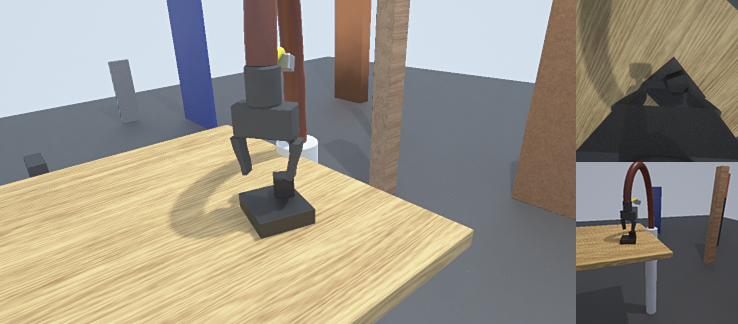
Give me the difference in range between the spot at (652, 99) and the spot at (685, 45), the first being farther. The gap is 1.8 in.
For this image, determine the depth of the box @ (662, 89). 7.6 in.
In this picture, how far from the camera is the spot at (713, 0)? 6.2 in.
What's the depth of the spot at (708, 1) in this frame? It's about 6.3 in away.
